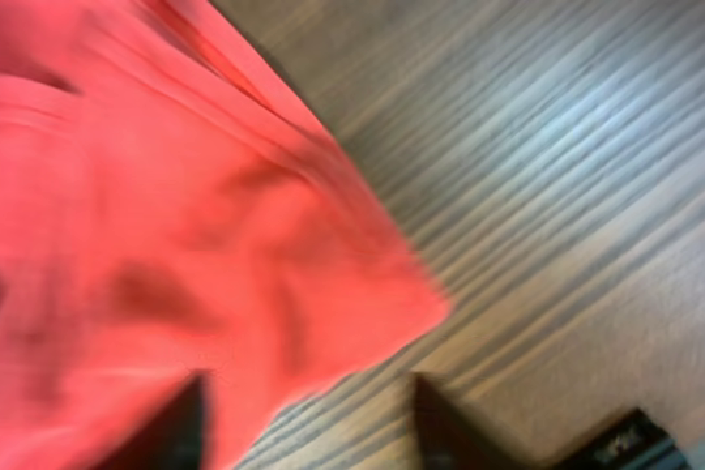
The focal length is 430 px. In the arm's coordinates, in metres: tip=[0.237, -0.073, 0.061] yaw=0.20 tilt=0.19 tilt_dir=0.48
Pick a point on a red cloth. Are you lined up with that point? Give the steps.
Red cloth: pixel (153, 239)
Going straight down, the gripper lands at: (284, 254)
Offset right in the picture ≈ -0.047 m
Offset up in the picture ≈ 0.009 m
Picture right, in the arm's axes = (cos(yaw), sin(yaw)) = (cos(0.20), sin(0.20)) = (0.980, 0.199)
Picture up, in the arm's axes = (-sin(yaw), cos(yaw)) = (-0.199, 0.980)
Move = offset right × picture right + offset up × picture up = -0.047 × (0.980, 0.199) + 0.009 × (-0.199, 0.980) = (-0.048, -0.001) m
Target = tip + move = (0.237, -0.073) + (-0.048, -0.001) = (0.189, -0.074) m
Length of the move = √((-0.048)² + (-0.001)²) = 0.048 m
Lined up (within 0.02 m)? 0.048 ≥ 0.02, so no
